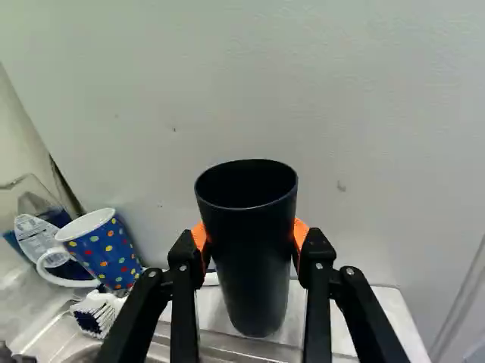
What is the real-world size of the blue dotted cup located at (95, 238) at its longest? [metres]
Approx. 0.153 metres.
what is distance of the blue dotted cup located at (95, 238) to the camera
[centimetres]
Approx. 28.3 centimetres.
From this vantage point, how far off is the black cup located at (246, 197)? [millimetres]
Approx. 178 millimetres.
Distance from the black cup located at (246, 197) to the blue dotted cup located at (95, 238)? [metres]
Approx. 0.273 metres.
